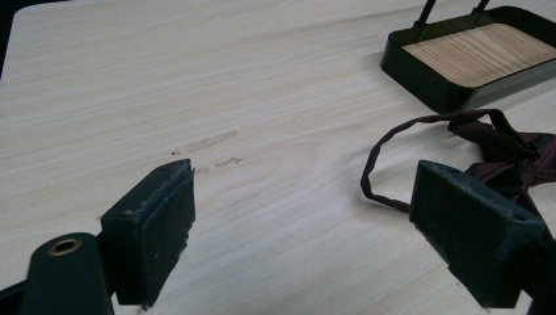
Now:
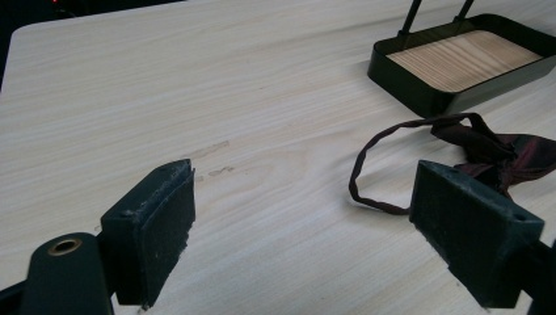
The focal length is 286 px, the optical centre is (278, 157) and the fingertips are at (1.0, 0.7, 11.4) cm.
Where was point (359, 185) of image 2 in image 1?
[372, 181]
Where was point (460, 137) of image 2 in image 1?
[479, 134]
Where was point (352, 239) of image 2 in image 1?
[363, 237]
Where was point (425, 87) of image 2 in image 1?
[442, 81]
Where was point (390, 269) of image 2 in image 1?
[402, 270]
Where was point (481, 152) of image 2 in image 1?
[501, 151]
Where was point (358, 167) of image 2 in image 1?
[372, 162]
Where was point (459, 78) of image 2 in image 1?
[477, 72]
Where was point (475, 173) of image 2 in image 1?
[494, 173]
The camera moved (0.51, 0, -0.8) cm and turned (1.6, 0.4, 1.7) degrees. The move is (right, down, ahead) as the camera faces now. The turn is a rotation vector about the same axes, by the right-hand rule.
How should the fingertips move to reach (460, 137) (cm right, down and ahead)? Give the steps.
Match in image 1: (479, 134)
Lens distortion: small
Corrected for the turn = (479, 134) rotated by (-1.6, -0.4, -1.7) degrees = (475, 136)
Parallax in x = 475 - 460 = 15 px
Pixels from centre = 475 - 278 = 197 px
Depth = (focal length * move right - pixels from centre * move ahead) / parallax = (286 * 0.51 - 197 * (-0.8)) / 15 = (145.86 - (-157.6)) / 15 = 303.46 / 15 = 20.2 cm
Right of the camera ~ 13.0 cm
Down from the camera ~ -1.5 cm
Offset = (right, down, depth) - fingertips = (13.0, -1.5, 20.2) - (1.0, 0.7, 11.4) = (12.0, -2.2, 8.8) cm
Between the fingers? no
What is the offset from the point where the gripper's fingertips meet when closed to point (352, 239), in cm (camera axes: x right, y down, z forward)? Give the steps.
Match in image 1: (363, 237)
Lens distortion: small
Corrected for the turn = (363, 237) rotated by (-1.6, -0.4, -1.7) degrees = (364, 243)
Parallax in x = 364 - 352 = 12 px
Pixels from centre = 364 - 278 = 86 px
Depth = (focal length * move right - pixels from centre * move ahead) / parallax = (286 * 0.51 - 86 * (-0.8)) / 12 = (145.86 - (-68.8)) / 12 = 214.66 / 12 = 17.9 cm
Right of the camera = (x - centre x) * depth / focal length = (352 - 278) * 17.9 / 286 = 4.6 cm
Down from the camera = (y - centre y) * depth / focal length = (239 - 157) * 17.9 / 286 = 5.1 cm
Offset = (right, down, depth) - fingertips = (4.6, 5.1, 17.9) - (1.0, 0.7, 11.4) = (3.6, 4.4, 6.5) cm
Between the fingers? no
